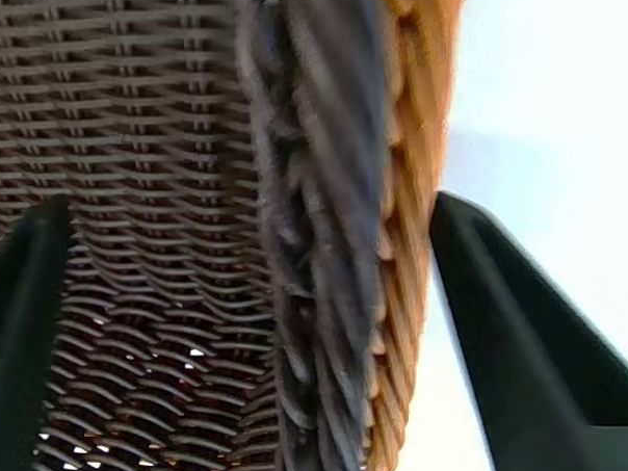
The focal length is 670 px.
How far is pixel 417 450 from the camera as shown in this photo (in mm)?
319

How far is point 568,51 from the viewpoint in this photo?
23.8 cm

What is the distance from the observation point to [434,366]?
0.976 ft

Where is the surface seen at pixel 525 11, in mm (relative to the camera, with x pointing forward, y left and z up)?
(236, -67, 73)

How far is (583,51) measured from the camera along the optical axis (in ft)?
0.779

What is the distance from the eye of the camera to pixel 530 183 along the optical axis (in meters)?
0.259

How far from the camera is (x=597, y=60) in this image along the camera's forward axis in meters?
0.238

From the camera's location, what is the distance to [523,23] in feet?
0.781

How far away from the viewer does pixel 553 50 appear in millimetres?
239

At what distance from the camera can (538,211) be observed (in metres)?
0.262
